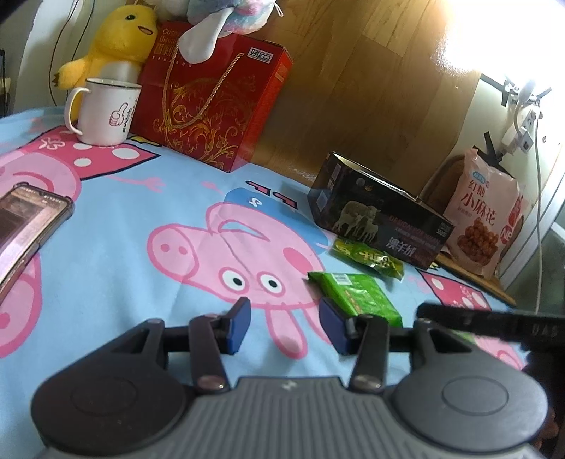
### What's the depth of the spot at pixel (333, 139) in this frame? (Unit: cm)
Roughly 46.5 centimeters.

### Does the spot at pixel (464, 308) fall at a range of less than 40 centimeters from the camera?
Yes.

### What's the camera depth reading for the spot at pixel (210, 180)? (Unit: cm)
Roughly 31.3 centimeters.

